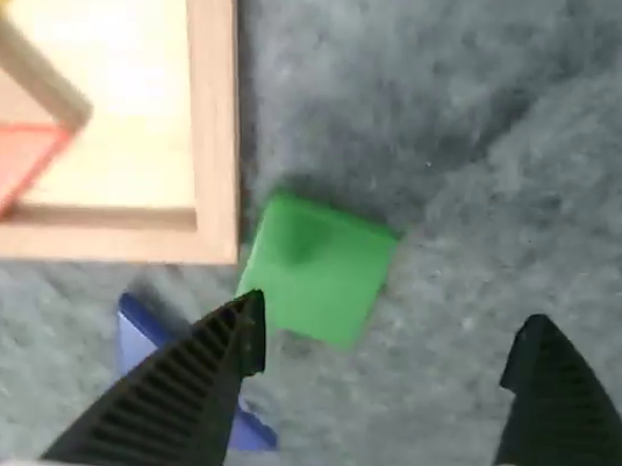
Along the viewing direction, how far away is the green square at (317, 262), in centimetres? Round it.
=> The green square at (317, 262) lies at roughly 14 centimetres from the camera.
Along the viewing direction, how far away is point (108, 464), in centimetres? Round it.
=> Point (108, 464) lies at roughly 8 centimetres from the camera.
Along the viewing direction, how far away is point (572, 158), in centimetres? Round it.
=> Point (572, 158) lies at roughly 14 centimetres from the camera.
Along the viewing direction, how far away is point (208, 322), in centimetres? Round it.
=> Point (208, 322) lies at roughly 11 centimetres from the camera.
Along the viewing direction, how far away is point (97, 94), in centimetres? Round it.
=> Point (97, 94) lies at roughly 13 centimetres from the camera.
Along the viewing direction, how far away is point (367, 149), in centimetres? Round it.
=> Point (367, 149) lies at roughly 14 centimetres from the camera.
